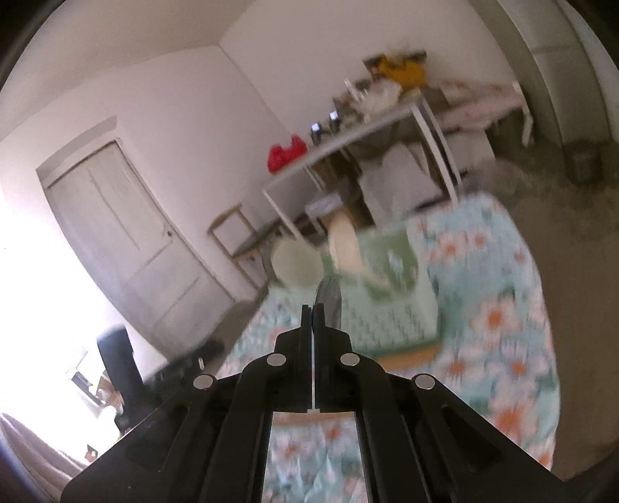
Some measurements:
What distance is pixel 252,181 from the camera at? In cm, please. ~216.7 cm
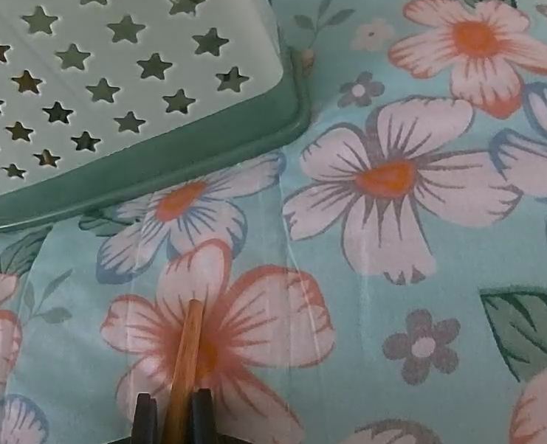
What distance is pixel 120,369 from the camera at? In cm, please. ~12.3 cm
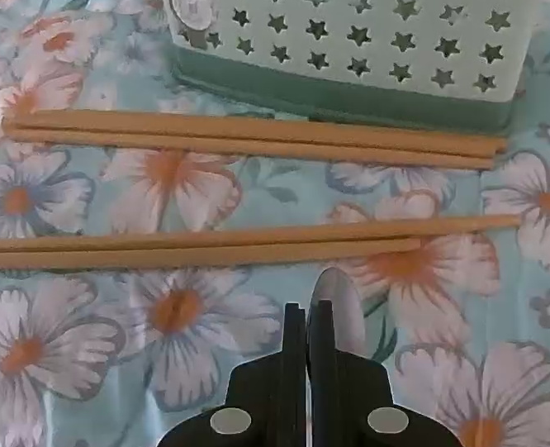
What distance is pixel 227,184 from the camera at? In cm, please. ~21.7 cm
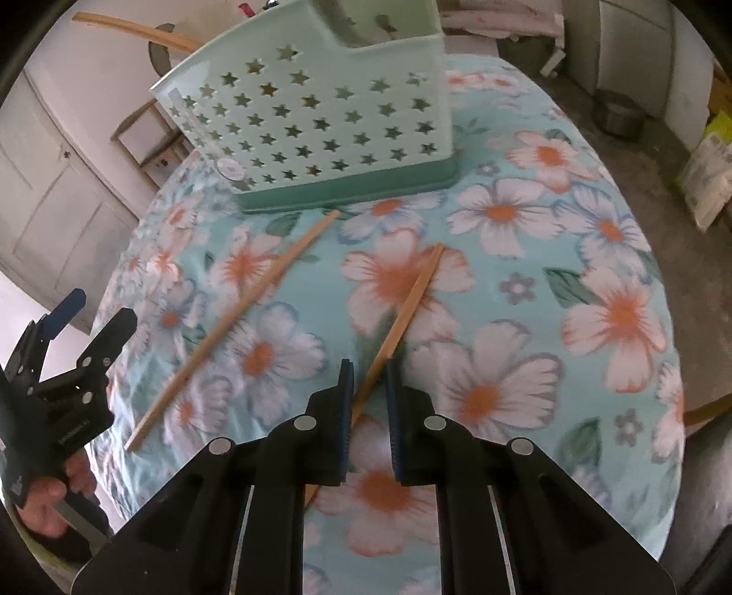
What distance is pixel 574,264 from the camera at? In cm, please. ~12.0 cm
